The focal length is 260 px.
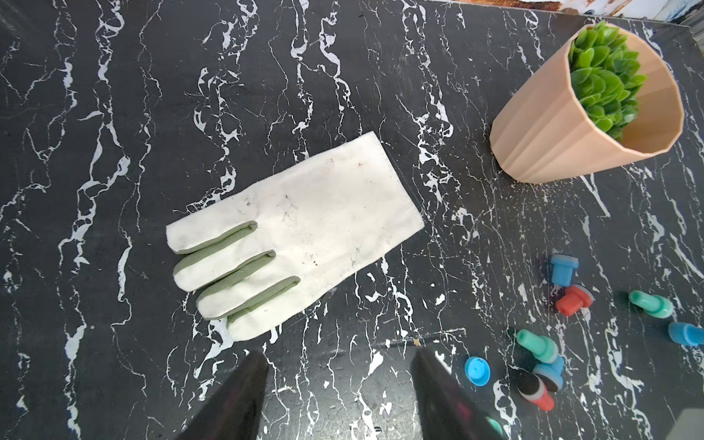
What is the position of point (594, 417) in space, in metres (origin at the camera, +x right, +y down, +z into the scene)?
(0.283, 0.217, 0.315)

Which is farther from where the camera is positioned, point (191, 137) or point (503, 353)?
point (503, 353)

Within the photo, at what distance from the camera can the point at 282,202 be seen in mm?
277

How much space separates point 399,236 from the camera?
0.304 meters

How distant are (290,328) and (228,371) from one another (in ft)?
0.217

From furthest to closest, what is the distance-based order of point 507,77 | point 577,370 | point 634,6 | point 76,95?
1. point 634,6
2. point 507,77
3. point 577,370
4. point 76,95

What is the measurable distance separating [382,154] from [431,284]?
0.511 ft

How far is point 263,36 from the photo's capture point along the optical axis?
1.065 feet

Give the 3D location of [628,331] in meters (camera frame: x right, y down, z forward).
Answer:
(0.359, 0.136, 0.349)

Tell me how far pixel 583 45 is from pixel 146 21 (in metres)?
0.477

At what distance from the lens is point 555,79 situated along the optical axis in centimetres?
25.5

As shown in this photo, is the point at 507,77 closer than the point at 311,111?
No

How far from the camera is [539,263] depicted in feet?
1.122

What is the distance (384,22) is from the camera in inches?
14.58

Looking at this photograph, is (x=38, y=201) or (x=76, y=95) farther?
(x=76, y=95)

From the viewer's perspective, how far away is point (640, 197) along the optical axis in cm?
40.3

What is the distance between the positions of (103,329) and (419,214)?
0.336m

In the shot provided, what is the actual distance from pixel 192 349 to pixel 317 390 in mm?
126

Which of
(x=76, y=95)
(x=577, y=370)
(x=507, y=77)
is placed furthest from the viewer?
(x=507, y=77)

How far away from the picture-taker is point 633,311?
14.06 inches

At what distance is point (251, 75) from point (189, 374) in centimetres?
31.2

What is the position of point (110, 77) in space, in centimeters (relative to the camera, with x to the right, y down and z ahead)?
(-26.9, -14.9, 27.4)

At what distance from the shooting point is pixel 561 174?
31.1 cm
